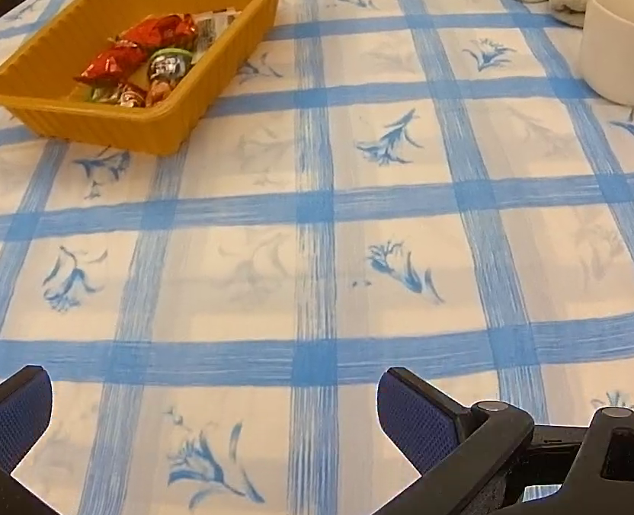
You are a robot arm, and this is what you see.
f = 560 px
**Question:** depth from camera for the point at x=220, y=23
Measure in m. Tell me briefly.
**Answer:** About 0.511 m from the camera.

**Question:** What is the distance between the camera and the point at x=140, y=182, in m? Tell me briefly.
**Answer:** About 0.416 m from the camera.

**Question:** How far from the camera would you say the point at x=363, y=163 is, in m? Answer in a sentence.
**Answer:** The depth is 0.409 m.

